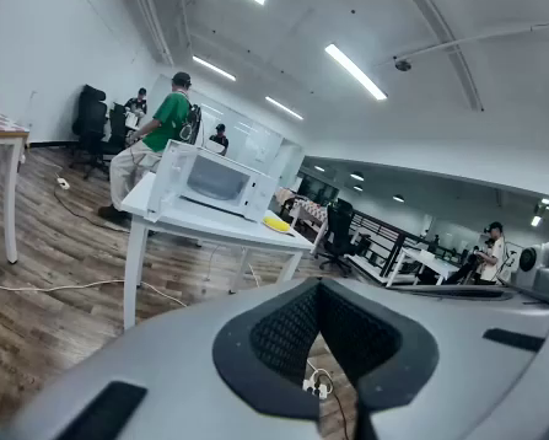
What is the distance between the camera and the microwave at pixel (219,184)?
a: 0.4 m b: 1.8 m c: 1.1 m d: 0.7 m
c

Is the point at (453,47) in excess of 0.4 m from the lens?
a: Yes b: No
a

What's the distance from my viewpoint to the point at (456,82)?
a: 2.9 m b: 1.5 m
b

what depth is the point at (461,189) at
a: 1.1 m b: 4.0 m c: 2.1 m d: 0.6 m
b

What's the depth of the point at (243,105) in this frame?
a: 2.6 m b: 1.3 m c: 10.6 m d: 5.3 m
d

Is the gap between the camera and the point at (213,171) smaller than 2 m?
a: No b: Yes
b

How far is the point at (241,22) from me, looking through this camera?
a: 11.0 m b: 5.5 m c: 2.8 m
c

